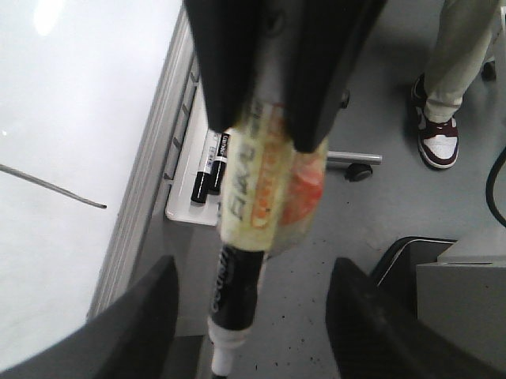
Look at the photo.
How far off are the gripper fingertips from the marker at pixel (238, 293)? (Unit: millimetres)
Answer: 7 millimetres
